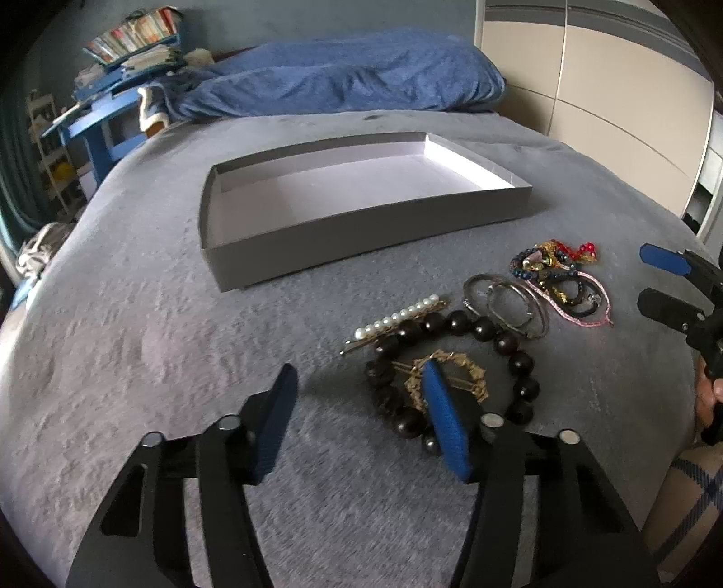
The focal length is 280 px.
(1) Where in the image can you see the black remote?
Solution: I can't spot any black remote.
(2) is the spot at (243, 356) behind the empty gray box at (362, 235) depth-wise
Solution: nope
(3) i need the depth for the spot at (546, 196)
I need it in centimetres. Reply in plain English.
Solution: Somewhere near 29.8 centimetres.
